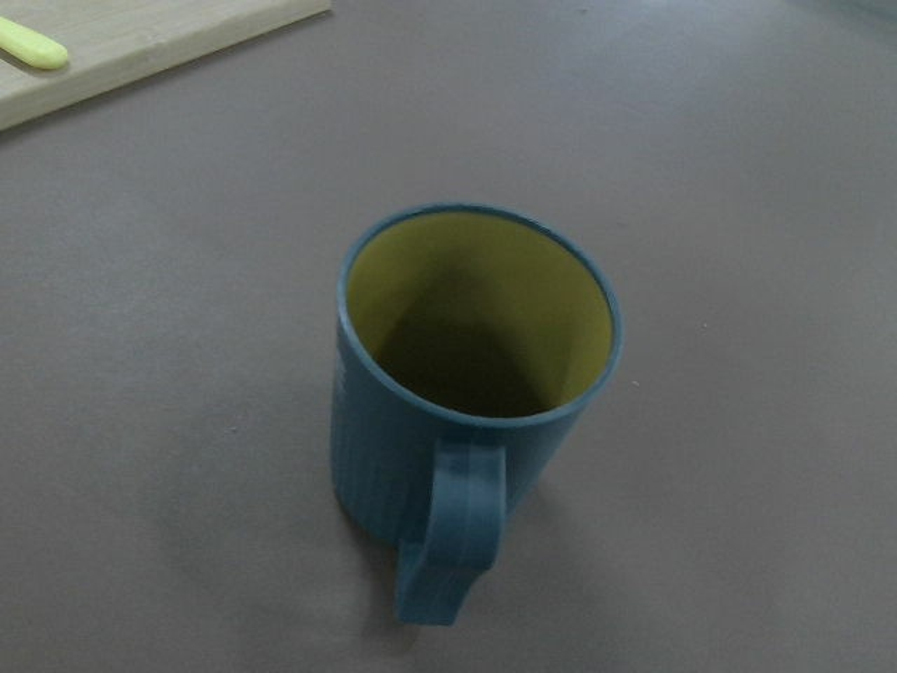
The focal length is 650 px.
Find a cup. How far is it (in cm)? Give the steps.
Pixel: (481, 328)
Opposite edges: (353, 517), (536, 222)
Size in pixels = √((536 - 353)² + (517 - 222)²) = 347 px
Real size ≈ 11.6 cm
Distance = focal length × real size / size in pixels = 650 × 11.6 / 347 = 21.7 cm
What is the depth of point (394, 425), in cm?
16.6
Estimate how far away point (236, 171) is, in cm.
33.9
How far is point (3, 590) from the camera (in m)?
0.198
